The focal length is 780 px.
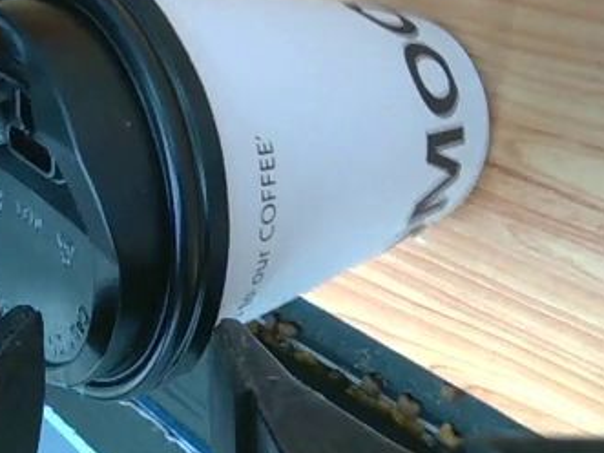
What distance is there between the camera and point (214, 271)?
13.7 cm

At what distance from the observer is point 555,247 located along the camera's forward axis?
0.213 m

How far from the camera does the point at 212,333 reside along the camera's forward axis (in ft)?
0.428

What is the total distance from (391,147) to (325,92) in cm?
2.4

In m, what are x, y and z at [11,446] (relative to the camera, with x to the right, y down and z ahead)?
(-0.043, 0.033, 0.111)

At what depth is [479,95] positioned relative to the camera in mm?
210

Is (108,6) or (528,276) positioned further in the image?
(528,276)

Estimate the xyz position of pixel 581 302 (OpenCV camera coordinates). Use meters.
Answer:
(0.068, 0.019, 0.213)

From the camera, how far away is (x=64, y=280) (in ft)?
0.474

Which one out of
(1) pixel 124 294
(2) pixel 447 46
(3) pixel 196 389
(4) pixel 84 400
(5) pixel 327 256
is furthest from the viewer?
(4) pixel 84 400

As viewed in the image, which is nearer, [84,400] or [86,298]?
[86,298]

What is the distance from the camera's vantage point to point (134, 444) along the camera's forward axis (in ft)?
1.219

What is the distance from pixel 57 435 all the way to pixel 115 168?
0.342m

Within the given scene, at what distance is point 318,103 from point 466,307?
100mm

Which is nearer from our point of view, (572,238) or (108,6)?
(108,6)

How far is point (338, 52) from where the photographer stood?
0.561ft

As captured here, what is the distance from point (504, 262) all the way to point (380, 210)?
0.194 ft

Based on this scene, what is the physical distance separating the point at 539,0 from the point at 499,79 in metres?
0.021

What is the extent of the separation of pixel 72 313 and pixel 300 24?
0.077 meters

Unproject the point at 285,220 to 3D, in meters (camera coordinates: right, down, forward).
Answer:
(-0.004, -0.001, 0.150)

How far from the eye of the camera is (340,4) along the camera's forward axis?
0.646ft

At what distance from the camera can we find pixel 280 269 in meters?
0.155

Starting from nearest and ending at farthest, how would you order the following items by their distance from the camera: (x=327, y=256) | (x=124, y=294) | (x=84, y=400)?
(x=124, y=294) < (x=327, y=256) < (x=84, y=400)
